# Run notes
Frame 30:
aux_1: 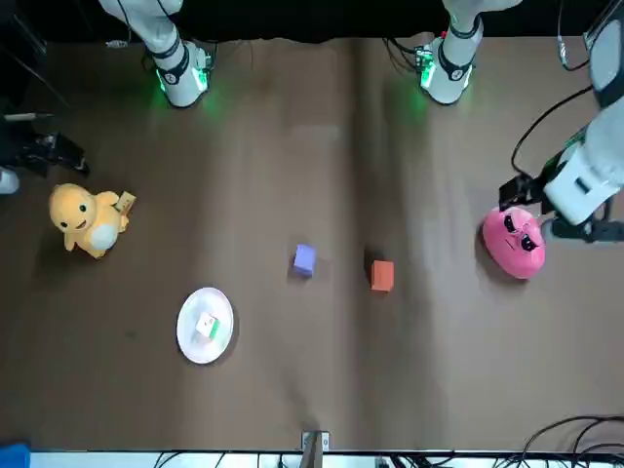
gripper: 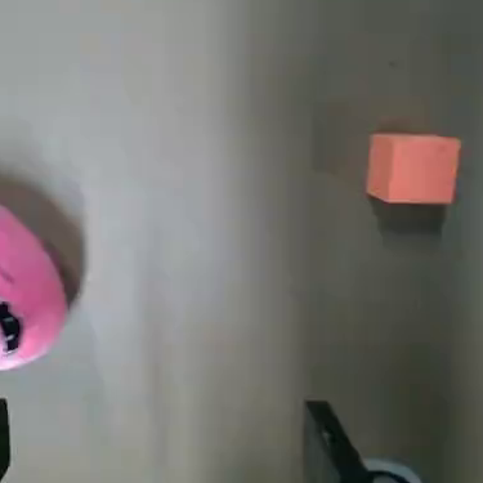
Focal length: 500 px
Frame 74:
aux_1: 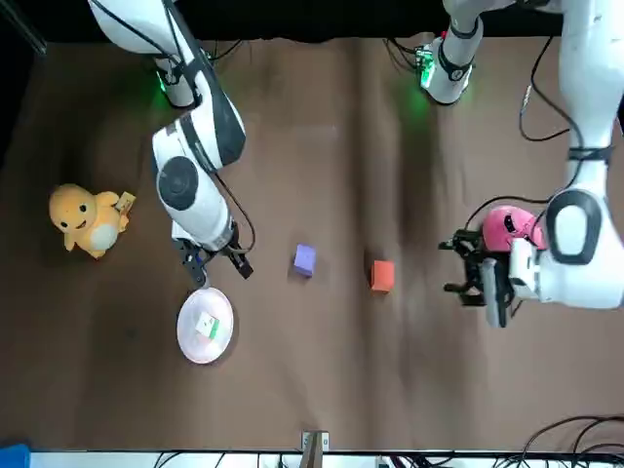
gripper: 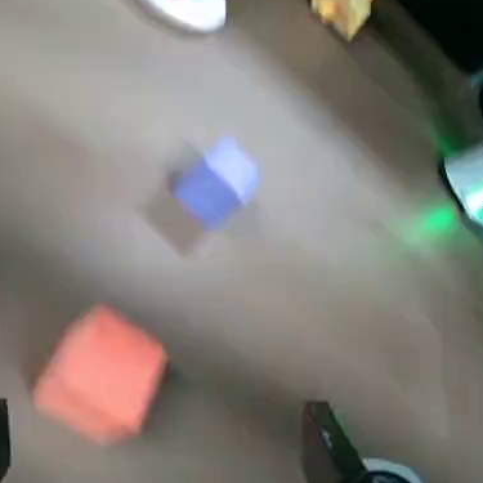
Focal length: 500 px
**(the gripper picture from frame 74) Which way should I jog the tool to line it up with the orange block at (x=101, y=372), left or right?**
left

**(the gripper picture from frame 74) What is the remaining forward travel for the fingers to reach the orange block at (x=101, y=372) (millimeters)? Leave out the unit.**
175

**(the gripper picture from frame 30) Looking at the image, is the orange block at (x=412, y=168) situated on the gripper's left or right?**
right

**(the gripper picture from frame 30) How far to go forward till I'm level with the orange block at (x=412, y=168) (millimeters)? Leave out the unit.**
326

